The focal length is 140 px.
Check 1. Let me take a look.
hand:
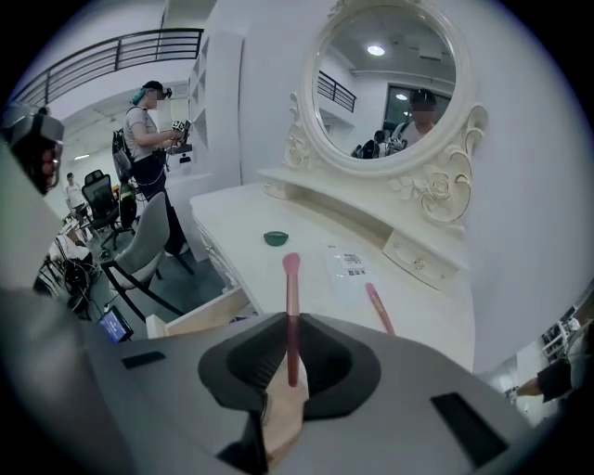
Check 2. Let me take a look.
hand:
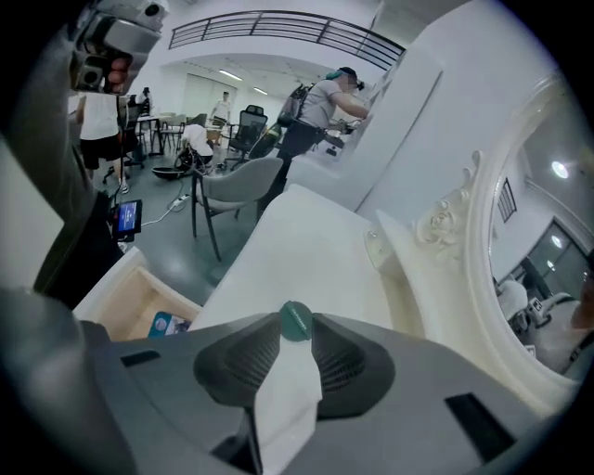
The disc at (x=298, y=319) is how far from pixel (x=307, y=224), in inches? 9.5 inches.
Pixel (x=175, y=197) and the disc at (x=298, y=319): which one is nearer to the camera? The disc at (x=298, y=319).
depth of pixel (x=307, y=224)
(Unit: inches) 14.1 inches.
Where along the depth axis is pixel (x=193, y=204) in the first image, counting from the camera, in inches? 18.5 inches.
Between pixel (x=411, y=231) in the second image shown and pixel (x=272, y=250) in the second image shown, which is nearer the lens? Pixel (x=272, y=250) in the second image shown.
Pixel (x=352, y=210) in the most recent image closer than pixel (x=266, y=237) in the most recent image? No.
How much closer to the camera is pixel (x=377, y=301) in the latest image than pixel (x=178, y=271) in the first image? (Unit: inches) 32.7 inches.
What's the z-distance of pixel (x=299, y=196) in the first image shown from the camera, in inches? 21.9 inches.
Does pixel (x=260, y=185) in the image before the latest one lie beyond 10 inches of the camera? Yes.
